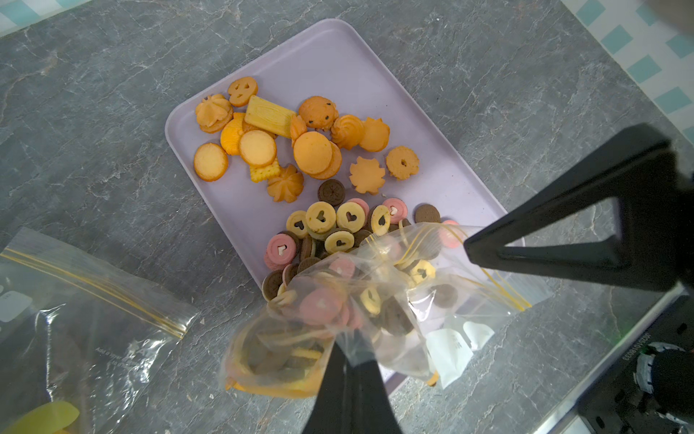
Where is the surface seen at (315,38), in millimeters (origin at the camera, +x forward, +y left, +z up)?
(331, 48, 219)

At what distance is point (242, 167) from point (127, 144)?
0.457 ft

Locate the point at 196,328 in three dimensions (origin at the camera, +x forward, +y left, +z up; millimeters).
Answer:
(253, 161, -115)

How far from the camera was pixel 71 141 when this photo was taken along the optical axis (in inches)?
11.20

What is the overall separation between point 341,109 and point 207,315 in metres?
0.271

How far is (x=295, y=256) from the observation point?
0.859 ft

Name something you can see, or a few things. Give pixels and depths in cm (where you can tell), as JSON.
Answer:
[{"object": "cookies", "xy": [324, 221], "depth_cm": 25.4}, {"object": "ziploc bag", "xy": [380, 301]}, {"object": "lilac tray", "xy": [338, 56], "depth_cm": 32.8}, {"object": "table", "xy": [112, 113], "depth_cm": 29.5}]

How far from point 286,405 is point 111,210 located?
276mm

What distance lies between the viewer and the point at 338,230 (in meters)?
0.247

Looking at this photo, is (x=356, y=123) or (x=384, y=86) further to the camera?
(x=384, y=86)

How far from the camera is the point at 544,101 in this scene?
0.341 metres

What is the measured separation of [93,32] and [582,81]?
0.676m

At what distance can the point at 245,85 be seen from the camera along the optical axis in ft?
0.966

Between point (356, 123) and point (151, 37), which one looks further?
point (151, 37)

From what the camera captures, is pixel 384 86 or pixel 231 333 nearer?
pixel 231 333

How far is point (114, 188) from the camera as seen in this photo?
0.277 meters

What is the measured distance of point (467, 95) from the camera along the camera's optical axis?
0.334 meters

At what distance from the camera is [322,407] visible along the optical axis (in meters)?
0.061
